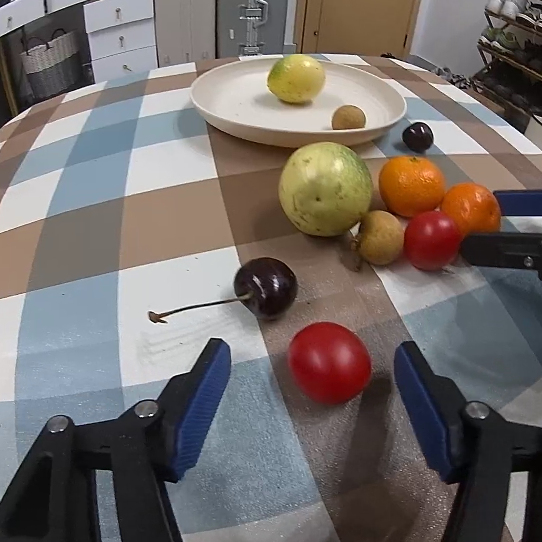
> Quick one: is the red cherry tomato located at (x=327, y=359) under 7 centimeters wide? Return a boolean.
true
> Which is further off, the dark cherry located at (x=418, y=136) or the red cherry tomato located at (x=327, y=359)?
The dark cherry, I'd say.
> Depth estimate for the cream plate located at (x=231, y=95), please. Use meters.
Somewhere near 0.287 meters.
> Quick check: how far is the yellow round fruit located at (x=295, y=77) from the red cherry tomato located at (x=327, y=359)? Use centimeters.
It's about 24.8 centimeters.
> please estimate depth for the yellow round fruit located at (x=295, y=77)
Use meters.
The camera is 0.256 meters from the yellow round fruit located at (x=295, y=77).
